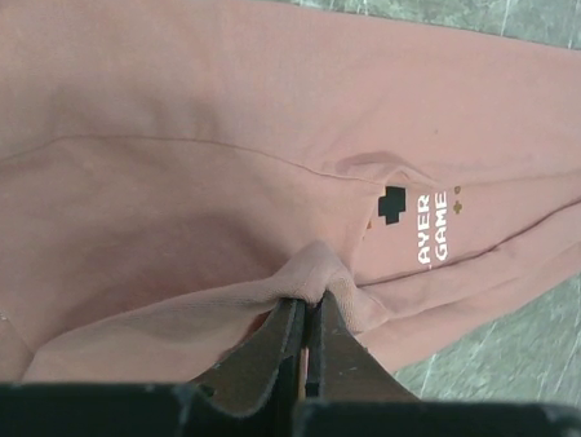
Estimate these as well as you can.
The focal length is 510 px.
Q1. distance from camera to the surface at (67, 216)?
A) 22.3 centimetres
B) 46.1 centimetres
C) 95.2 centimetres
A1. A

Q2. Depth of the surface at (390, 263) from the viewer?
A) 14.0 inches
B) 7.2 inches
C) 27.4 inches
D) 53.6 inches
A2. A

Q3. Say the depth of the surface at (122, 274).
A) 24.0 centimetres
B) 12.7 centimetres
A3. A

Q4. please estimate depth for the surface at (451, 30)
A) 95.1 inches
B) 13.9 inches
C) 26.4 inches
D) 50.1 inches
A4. B

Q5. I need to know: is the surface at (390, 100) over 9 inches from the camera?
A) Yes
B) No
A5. A

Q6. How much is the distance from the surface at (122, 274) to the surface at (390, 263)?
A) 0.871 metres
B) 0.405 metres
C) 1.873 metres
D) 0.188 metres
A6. D

